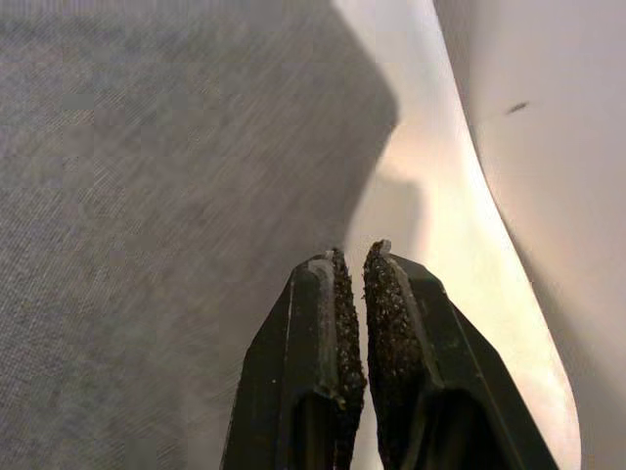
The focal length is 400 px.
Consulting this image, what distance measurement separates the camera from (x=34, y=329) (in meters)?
0.115

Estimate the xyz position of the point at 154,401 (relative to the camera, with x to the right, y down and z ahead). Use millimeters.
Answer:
(-51, 55, 128)

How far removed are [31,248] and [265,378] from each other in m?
0.096

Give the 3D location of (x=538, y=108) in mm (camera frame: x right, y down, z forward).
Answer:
(152, -82, 266)

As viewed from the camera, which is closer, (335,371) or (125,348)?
(335,371)

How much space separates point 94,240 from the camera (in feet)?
0.415

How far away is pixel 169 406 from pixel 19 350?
4.7 cm

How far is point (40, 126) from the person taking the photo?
4.61 inches

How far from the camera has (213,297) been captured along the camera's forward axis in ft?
0.466

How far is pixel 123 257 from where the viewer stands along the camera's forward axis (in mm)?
130

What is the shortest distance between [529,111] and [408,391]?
272 mm

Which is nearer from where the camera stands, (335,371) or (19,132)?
(335,371)

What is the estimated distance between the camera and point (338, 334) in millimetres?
69

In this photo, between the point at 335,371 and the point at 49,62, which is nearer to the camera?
the point at 335,371

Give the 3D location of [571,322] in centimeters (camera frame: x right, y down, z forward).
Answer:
(19.5, 6.9, 29.6)

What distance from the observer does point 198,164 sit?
148 mm

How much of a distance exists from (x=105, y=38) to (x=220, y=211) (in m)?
0.070

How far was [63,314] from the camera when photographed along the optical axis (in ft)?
0.392

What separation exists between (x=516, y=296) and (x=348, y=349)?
0.305 metres

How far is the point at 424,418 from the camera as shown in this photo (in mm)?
63

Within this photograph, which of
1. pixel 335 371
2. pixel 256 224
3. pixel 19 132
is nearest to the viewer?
pixel 335 371

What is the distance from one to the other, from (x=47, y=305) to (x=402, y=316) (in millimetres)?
105

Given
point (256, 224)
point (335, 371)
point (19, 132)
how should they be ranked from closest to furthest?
1. point (335, 371)
2. point (19, 132)
3. point (256, 224)
